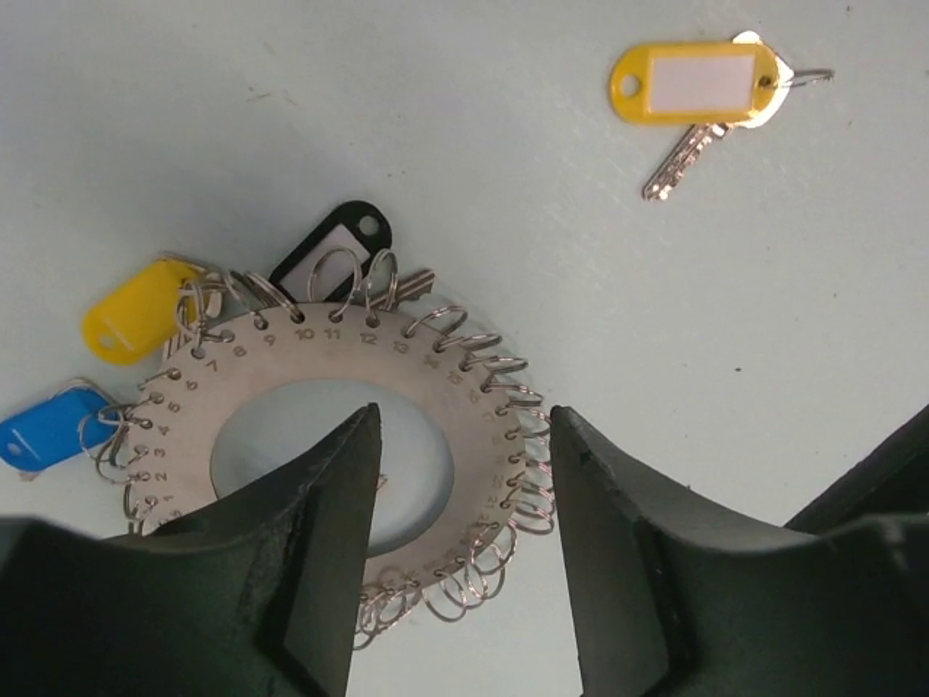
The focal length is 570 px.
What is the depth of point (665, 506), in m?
0.09
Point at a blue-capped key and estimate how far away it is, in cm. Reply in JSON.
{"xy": [39, 436], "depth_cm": 20.3}
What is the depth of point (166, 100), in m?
0.17
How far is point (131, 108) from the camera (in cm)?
16.8
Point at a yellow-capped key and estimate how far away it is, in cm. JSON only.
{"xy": [124, 327], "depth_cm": 18.9}
